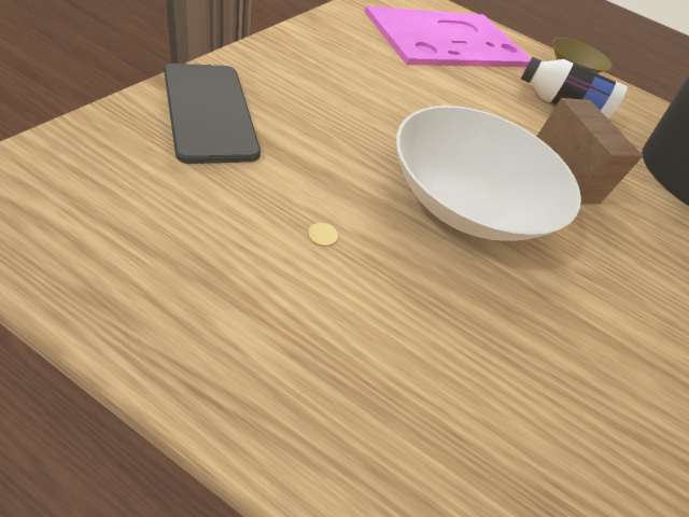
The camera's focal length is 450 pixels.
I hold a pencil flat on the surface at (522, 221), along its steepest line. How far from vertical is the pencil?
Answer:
Roughly 54 deg
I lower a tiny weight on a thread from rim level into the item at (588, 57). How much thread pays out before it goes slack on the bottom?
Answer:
Roughly 2.4cm
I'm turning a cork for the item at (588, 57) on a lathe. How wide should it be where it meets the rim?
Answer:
Roughly 9.1cm
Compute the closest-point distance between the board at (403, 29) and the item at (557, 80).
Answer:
Roughly 4.2cm
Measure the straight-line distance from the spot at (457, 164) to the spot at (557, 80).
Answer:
Roughly 23.1cm
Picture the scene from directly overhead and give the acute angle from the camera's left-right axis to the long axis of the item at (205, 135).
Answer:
Roughly 72 deg
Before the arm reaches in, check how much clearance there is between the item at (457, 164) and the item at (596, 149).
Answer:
Roughly 3.6cm
